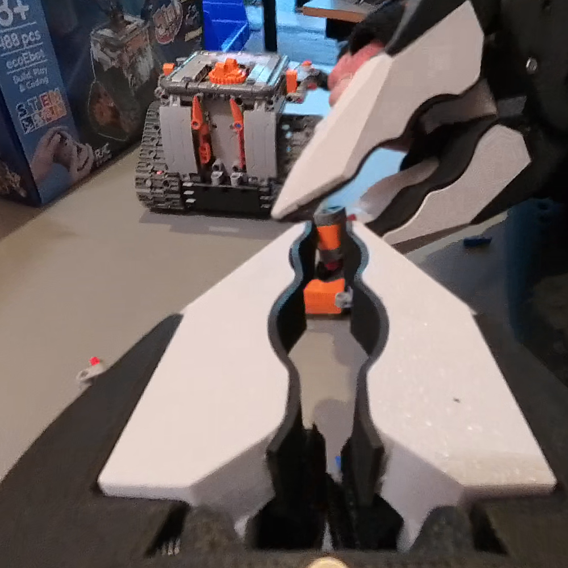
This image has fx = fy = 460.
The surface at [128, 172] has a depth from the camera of 482 millimeters.
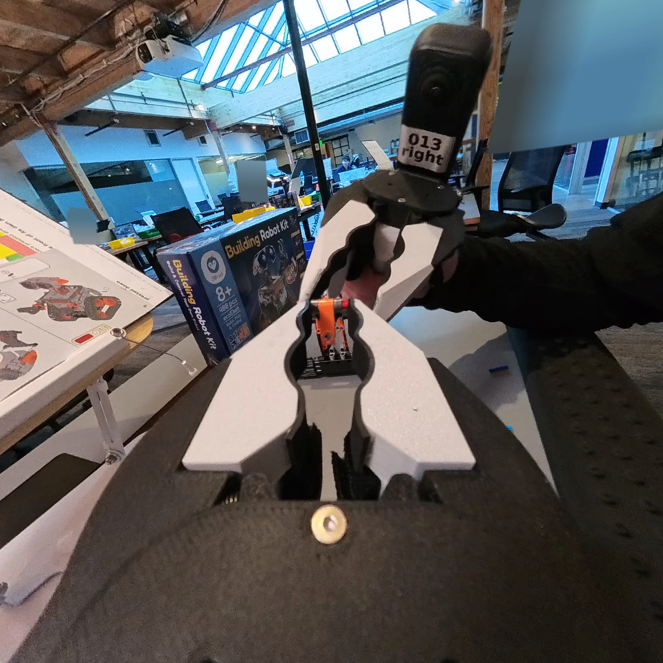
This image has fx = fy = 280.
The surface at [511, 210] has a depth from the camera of 2242 millimeters.
